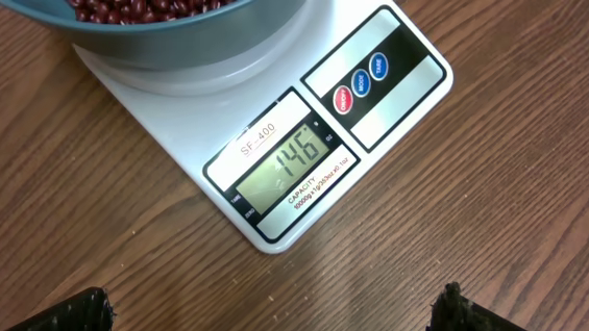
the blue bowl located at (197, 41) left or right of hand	left
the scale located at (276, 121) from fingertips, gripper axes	right by 1 millimeter, up by 25 millimeters and forward by 108 millimeters
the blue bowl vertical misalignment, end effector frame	up by 67 millimeters
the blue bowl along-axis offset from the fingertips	60 millimeters
